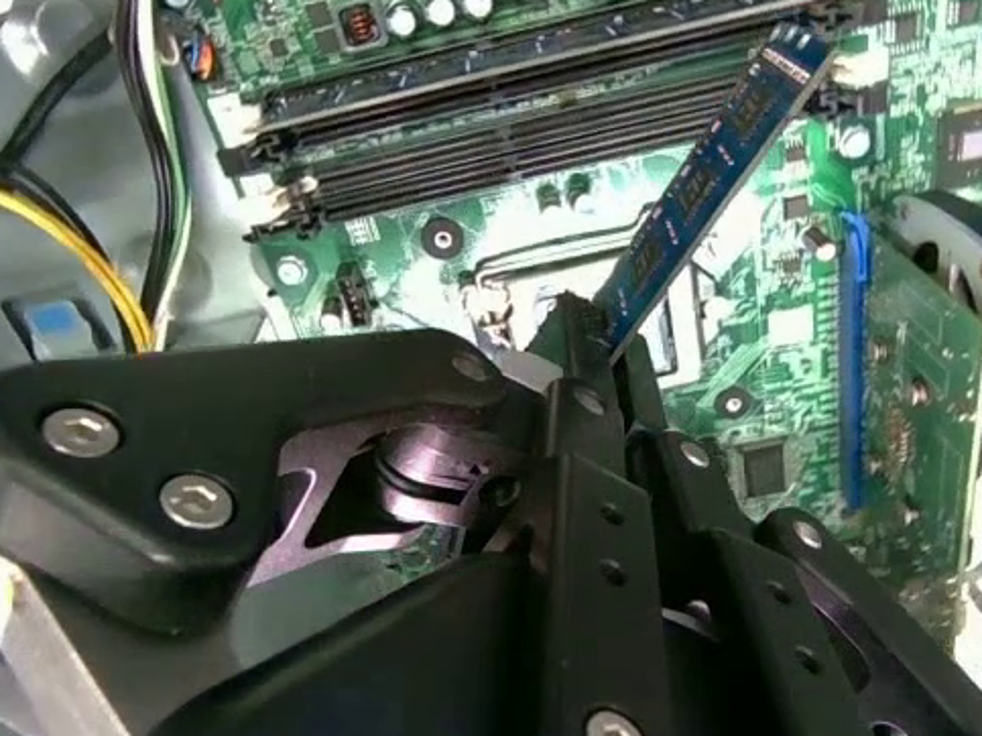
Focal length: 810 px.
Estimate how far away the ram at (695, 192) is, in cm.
14.4
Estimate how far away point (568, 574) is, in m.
0.082
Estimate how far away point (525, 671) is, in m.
0.073
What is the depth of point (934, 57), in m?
0.204
